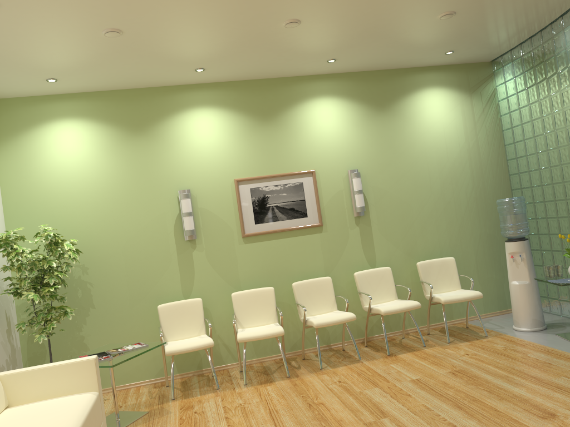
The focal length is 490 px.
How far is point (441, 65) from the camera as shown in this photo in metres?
6.47

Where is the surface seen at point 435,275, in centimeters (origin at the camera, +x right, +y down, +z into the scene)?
(184, 76, 604)

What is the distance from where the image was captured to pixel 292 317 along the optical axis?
5896 millimetres

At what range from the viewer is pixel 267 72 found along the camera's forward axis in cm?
576

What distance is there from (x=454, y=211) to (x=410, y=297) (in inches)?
49.8

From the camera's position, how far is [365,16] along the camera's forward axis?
4.52 m

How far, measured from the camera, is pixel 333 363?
5327 mm

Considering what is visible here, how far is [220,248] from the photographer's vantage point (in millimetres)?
5769

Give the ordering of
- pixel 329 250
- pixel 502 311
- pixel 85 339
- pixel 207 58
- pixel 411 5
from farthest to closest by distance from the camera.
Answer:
pixel 502 311 > pixel 329 250 > pixel 85 339 > pixel 207 58 > pixel 411 5

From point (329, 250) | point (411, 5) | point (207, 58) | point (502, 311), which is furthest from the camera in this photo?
point (502, 311)

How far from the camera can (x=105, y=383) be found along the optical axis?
544 centimetres

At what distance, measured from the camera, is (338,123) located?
6144mm

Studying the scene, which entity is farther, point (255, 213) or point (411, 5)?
point (255, 213)

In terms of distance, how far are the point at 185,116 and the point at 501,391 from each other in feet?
14.0

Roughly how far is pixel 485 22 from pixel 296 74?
2.15 meters

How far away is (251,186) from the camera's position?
5876mm

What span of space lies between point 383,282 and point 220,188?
88.8 inches

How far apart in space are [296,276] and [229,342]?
1.11 meters

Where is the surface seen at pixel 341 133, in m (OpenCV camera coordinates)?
(0.70, -1.00, 6.15)

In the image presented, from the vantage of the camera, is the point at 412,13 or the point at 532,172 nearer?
the point at 412,13

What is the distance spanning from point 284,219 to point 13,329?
3.15 m

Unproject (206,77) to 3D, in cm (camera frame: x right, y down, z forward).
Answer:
(-90, -155, 563)

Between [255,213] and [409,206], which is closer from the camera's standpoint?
[255,213]
